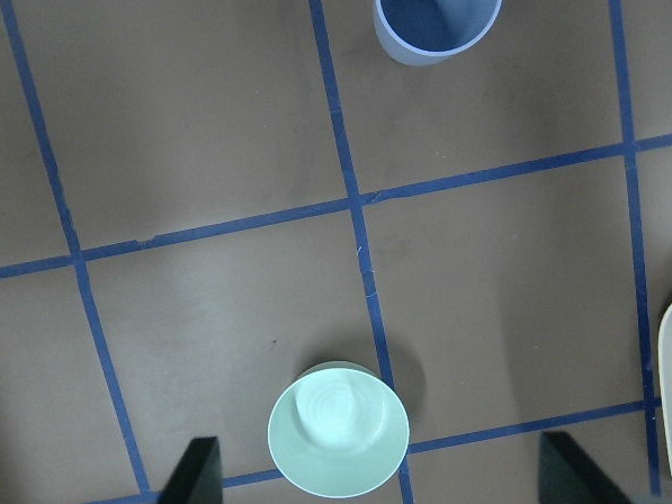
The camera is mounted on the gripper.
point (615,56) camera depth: 42.4 cm
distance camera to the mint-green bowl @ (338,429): 48.0 cm
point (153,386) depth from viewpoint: 47.3 cm
